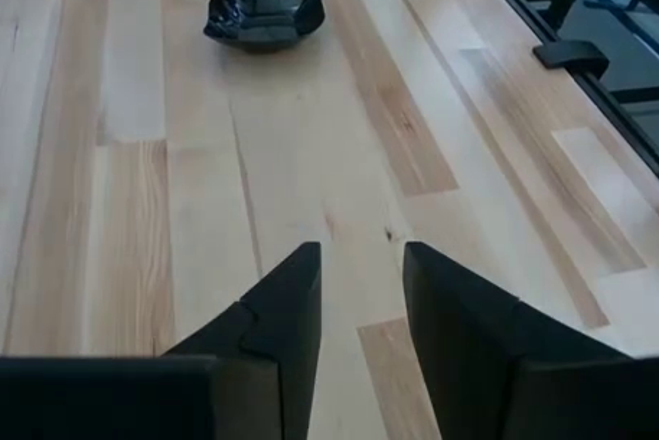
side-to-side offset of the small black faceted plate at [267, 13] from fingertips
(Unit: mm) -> Looks like 55 millimeters left.
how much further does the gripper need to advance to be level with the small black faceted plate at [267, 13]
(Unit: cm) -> 29.5 centimeters along the approach axis.
